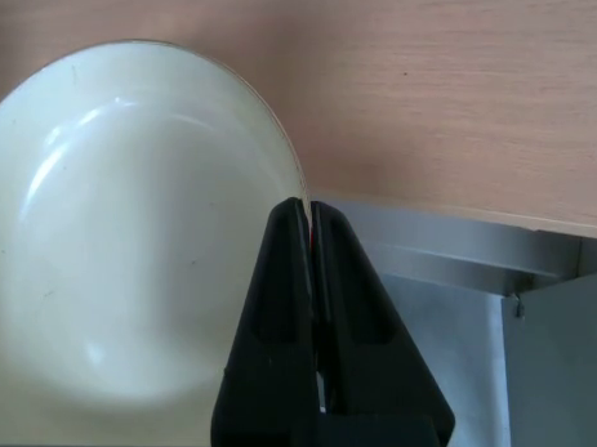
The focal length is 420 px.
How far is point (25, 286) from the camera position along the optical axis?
0.18m

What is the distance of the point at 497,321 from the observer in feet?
2.96

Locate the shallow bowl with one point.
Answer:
(110, 240)

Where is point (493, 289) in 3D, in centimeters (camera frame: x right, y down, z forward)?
(35.7, 12.1, 79.6)

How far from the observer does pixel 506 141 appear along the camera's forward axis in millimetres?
215

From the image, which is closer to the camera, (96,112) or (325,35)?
(96,112)

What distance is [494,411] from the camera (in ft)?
2.83

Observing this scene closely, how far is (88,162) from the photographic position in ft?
0.62

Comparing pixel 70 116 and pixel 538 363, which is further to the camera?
pixel 538 363

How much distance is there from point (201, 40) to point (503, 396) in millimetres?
890

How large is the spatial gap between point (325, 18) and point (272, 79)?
47 millimetres

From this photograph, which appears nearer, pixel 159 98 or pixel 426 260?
pixel 159 98

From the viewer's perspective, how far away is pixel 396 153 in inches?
8.96

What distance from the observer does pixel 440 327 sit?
93.1 cm

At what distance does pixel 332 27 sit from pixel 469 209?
130 millimetres

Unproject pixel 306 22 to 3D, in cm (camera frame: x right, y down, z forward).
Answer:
(0.4, -12.0, 25.3)

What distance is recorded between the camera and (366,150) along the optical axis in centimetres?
23.2

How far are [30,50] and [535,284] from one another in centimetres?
69.9
